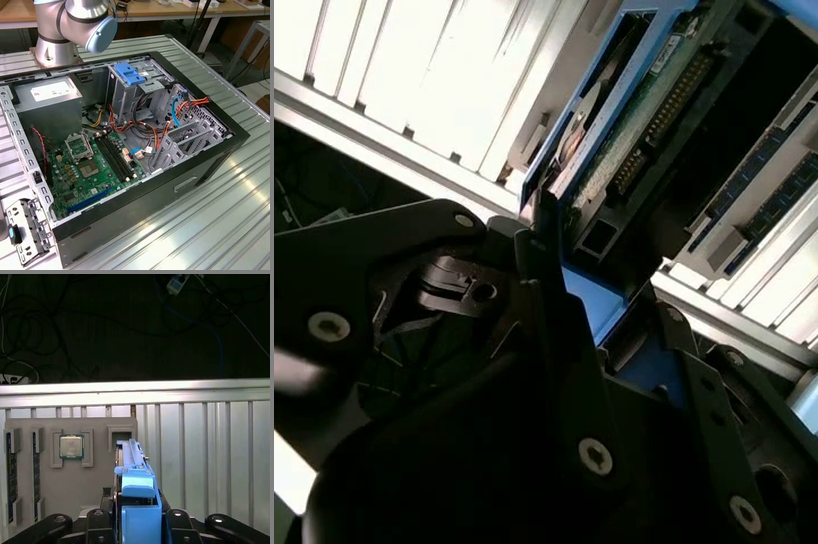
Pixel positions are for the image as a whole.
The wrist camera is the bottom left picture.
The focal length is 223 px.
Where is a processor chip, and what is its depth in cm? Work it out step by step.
Position in the image: (71, 446)
Edge pixels: (59, 446), (83, 446)
Span in pixels = 83 - 59 = 24 px
Actual span ~ 3.6 cm
Depth = focal length * actual span / span in pixels = 223 * 3.6 / 24 = 33.5 cm
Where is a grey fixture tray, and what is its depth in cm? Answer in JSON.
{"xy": [26, 434], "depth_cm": 34.3}
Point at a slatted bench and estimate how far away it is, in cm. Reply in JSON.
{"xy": [233, 460], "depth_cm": 37.8}
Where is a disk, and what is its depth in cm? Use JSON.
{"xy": [135, 473], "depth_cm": 13.6}
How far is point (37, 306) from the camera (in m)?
1.164
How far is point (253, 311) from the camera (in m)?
1.230
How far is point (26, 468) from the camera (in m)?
0.347
